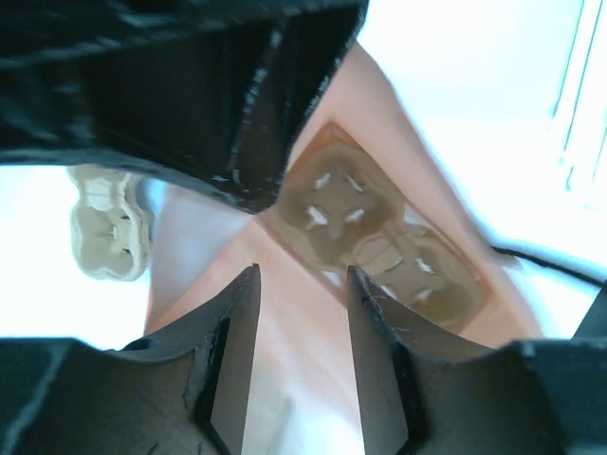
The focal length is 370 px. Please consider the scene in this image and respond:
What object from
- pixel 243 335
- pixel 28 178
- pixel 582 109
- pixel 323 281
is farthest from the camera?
pixel 28 178

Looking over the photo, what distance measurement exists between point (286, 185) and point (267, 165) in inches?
11.75

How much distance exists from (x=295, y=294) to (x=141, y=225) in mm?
196

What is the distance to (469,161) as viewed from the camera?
1.178 ft

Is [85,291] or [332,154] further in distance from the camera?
[85,291]

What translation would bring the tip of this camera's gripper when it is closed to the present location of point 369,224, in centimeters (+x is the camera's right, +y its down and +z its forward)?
(6.9, -2.4, 24.8)

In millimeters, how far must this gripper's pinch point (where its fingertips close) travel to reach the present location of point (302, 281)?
284

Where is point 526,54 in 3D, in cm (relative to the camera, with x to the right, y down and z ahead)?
(19.8, -15.9, 33.0)

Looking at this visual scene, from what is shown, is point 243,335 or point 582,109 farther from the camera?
point 582,109

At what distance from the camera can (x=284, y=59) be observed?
0.092m

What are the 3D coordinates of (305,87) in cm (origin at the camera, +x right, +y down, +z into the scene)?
(0.0, -3.9, 10.2)

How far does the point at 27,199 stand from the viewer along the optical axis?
1.746 feet

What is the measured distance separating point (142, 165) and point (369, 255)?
0.344 metres

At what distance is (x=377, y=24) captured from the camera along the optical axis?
362 mm

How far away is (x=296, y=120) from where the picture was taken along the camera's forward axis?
112 millimetres

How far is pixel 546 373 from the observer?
33 mm

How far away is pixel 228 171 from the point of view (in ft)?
0.348

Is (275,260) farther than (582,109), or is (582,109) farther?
(275,260)

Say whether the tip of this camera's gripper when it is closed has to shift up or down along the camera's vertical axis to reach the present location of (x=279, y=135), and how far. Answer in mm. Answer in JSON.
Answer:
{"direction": "up", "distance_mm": 47}

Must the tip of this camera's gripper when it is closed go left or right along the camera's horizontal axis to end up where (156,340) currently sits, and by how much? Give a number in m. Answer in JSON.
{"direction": "left", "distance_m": 0.030}

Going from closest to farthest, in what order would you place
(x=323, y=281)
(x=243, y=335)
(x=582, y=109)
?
(x=243, y=335)
(x=582, y=109)
(x=323, y=281)

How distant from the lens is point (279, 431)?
0.475 metres

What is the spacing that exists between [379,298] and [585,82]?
34.2 cm

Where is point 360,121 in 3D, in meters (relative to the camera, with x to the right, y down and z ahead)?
(0.056, -0.112, 0.382)

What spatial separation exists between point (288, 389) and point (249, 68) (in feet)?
1.458

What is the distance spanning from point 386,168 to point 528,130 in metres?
0.133

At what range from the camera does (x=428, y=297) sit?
392 millimetres
